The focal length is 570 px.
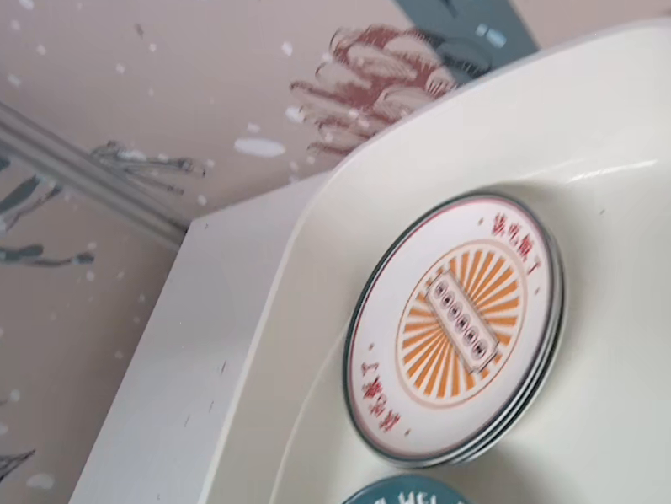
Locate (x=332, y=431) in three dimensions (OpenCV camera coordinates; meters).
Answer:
(0.001, 0.120, 0.416)

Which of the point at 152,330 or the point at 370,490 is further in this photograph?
the point at 152,330

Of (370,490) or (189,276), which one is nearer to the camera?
(370,490)

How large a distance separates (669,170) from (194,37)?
455 millimetres

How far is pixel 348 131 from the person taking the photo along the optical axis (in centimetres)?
61.9

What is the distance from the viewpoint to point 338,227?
0.450m

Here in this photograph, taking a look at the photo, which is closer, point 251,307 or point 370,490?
point 370,490

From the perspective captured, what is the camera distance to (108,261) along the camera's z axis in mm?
887

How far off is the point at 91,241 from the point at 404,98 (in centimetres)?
51.9

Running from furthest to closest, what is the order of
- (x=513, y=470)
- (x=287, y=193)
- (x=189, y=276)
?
(x=189, y=276) > (x=287, y=193) > (x=513, y=470)

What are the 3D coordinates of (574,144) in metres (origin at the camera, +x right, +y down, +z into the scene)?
(0.156, -0.066, 0.348)

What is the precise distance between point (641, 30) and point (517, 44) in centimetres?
18.5

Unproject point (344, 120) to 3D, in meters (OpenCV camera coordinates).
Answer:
(0.016, -0.125, 0.608)

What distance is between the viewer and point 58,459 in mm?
819

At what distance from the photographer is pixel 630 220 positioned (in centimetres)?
31.9

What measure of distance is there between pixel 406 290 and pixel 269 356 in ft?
0.345

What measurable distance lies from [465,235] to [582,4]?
181mm

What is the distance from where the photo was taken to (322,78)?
0.573m

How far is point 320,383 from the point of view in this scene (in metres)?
0.425

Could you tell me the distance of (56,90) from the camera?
75.6cm

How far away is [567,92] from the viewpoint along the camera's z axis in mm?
323

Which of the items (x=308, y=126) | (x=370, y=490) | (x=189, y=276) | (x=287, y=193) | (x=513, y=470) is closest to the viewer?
(x=513, y=470)

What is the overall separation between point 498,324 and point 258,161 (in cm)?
45.0
